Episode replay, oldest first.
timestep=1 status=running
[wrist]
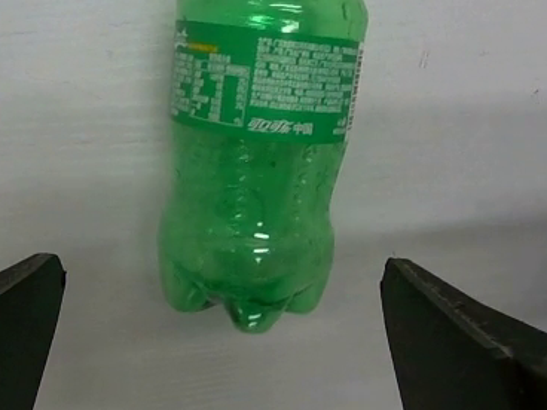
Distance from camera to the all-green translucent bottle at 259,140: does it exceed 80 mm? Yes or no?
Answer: Yes.
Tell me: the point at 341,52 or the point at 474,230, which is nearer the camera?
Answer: point at 341,52
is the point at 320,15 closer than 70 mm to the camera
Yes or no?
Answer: No.
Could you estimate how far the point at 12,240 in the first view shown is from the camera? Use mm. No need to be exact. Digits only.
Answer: 220
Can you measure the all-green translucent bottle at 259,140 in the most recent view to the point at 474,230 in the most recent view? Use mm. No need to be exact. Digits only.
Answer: 132
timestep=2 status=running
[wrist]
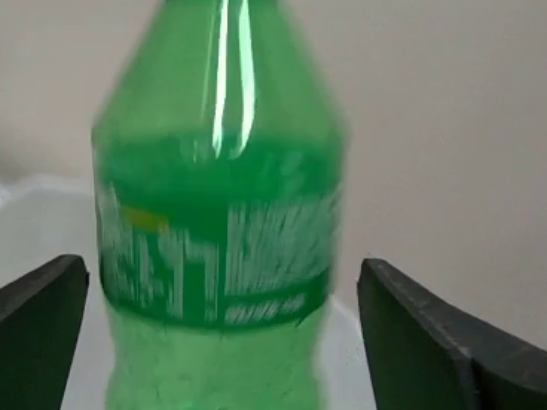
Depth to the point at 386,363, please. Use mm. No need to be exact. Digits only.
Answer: 121
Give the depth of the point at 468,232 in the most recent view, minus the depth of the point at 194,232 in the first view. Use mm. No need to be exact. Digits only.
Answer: 315
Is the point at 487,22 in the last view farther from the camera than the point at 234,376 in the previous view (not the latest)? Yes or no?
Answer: Yes.
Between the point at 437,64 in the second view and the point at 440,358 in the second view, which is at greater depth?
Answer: point at 437,64 in the second view
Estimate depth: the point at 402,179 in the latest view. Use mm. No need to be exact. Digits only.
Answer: 502
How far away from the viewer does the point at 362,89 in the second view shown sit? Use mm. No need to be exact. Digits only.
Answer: 472
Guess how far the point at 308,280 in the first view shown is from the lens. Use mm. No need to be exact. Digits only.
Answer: 204
